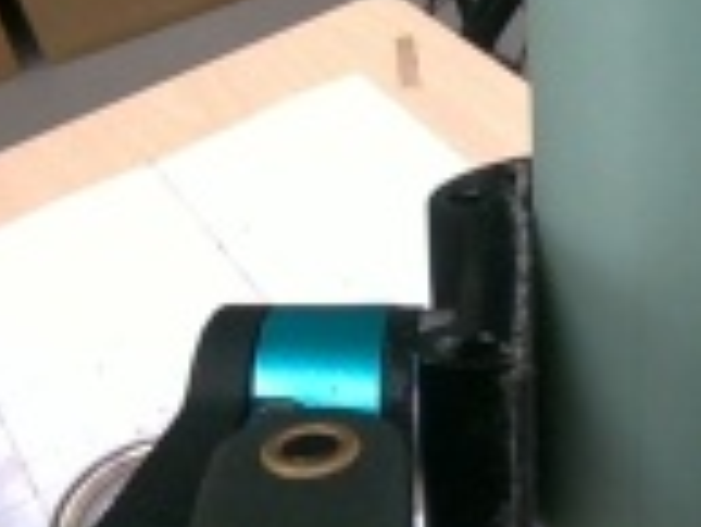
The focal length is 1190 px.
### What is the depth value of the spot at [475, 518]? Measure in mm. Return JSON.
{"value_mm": 78}

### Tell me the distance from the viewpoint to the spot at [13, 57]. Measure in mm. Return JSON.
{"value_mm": 2144}

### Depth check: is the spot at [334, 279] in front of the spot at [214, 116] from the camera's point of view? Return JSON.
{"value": true}

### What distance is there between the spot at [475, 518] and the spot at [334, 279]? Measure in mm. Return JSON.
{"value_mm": 510}

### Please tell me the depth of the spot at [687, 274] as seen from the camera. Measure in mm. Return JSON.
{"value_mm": 85}

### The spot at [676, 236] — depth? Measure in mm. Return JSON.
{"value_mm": 85}

